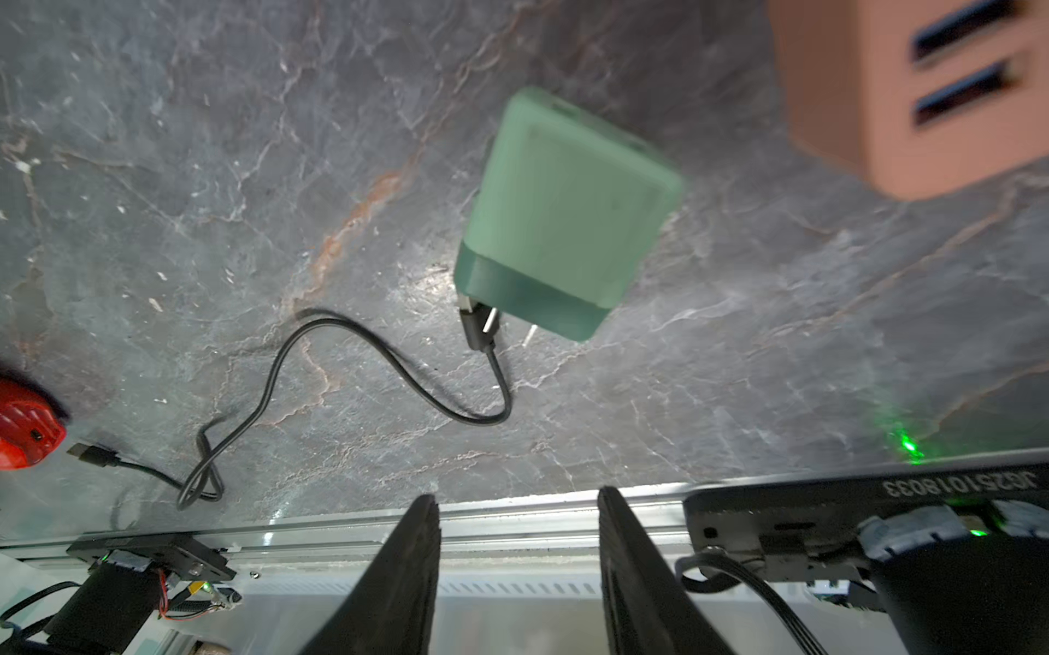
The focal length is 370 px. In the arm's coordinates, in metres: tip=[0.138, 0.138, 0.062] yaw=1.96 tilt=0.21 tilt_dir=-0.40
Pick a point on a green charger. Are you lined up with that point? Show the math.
Green charger: at (561, 216)
Spot straight below the gripper: (540, 366)
Offset right in the picture: about 0.005 m
Offset up in the picture: about 0.067 m
Picture right, in the arm's axes = (cos(yaw), sin(yaw)) = (cos(1.96), sin(1.96)) = (-0.379, 0.925)
Picture up, in the arm's axes = (-sin(yaw), cos(yaw)) = (-0.925, -0.379)
Move = offset right * picture right + offset up * picture up = 0.005 * (-0.379, 0.925) + 0.067 * (-0.925, -0.379) = (-0.064, -0.021) m
Goal = tip + move = (0.138, 0.138) + (-0.064, -0.021) = (0.074, 0.117) m
Distance to move = sqrt((-0.064)^2 + (-0.021)^2) = 0.067 m
Lined up (within 0.02 m)? 0.067 >= 0.02, so no
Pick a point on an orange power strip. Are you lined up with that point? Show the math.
Orange power strip: at (909, 85)
Spot straight below the gripper: (540, 366)
Offset right in the picture: about 0.057 m
Offset up in the picture: about 0.091 m
Picture right, in the arm's axes = (cos(yaw), sin(yaw)) = (cos(1.96), sin(1.96)) = (-0.379, 0.925)
Picture up, in the arm's axes = (-sin(yaw), cos(yaw)) = (-0.925, -0.379)
Move = offset right * picture right + offset up * picture up = 0.057 * (-0.379, 0.925) + 0.091 * (-0.925, -0.379) = (-0.106, 0.018) m
Goal = tip + move = (0.138, 0.138) + (-0.106, 0.018) = (0.032, 0.156) m
Distance to move = sqrt((-0.106)^2 + 0.018^2) = 0.108 m
Lined up (within 0.02 m)? 0.108 >= 0.02, so no
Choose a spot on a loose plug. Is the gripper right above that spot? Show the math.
Loose plug: at (90, 454)
Spot straight below the gripper: (540, 366)
Offset right in the picture: about -0.285 m
Offset up in the picture: about -0.106 m
Picture right, in the arm's axes = (cos(yaw), sin(yaw)) = (cos(1.96), sin(1.96)) = (-0.379, 0.925)
Picture up, in the arm's axes = (-sin(yaw), cos(yaw)) = (-0.925, -0.379)
Move = offset right * picture right + offset up * picture up = -0.285 * (-0.379, 0.925) + (-0.106) * (-0.925, -0.379) = (0.206, -0.223) m
Goal = tip + move = (0.138, 0.138) + (0.206, -0.223) = (0.344, -0.085) m
Distance to move = sqrt(0.206^2 + (-0.223)^2) = 0.304 m
Lined up (within 0.02 m)? 0.304 >= 0.02, so no
